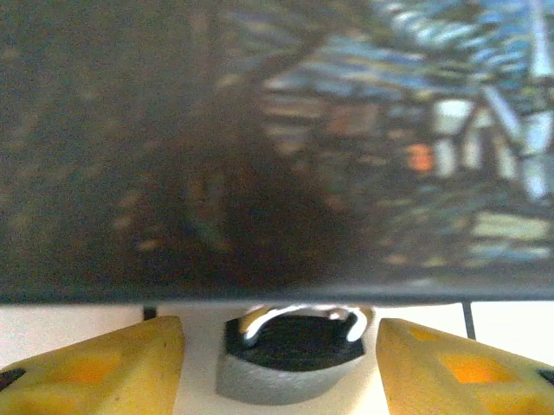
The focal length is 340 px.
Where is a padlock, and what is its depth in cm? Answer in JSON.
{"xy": [280, 359], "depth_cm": 7.1}
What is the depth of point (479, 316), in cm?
11.3
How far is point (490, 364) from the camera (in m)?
0.07
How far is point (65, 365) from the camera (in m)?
0.07
